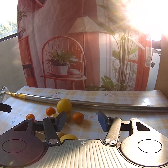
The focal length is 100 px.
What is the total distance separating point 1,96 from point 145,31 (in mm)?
1117

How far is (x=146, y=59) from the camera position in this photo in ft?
1.873

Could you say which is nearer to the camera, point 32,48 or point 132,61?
point 132,61

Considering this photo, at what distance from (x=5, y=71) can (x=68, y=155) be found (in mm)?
1446

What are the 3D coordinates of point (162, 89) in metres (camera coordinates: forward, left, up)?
(0.438, -0.469, -0.024)

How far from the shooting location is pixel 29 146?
4.3 cm

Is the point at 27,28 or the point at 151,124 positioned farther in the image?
the point at 27,28

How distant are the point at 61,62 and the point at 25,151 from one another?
2.608ft

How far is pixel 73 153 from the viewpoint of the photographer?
0.149 ft

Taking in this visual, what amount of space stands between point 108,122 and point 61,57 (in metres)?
0.752

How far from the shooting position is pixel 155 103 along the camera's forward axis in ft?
1.142

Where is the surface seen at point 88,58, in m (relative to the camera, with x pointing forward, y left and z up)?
(0.710, -0.038, 0.194)

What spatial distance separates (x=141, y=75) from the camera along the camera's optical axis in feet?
2.053

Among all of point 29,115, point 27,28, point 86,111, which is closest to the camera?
point 29,115

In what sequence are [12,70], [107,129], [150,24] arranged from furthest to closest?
[12,70] > [150,24] > [107,129]

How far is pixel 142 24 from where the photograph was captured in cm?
47.6

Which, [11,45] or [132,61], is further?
[11,45]

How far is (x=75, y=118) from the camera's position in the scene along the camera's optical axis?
29.3 cm

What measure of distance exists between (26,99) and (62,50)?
47.3 cm

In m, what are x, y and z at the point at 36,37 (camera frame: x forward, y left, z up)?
(0.737, 0.425, 0.430)

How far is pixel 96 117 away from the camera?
0.322 metres

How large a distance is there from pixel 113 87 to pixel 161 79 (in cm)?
38.6

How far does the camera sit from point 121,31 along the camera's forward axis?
552 millimetres
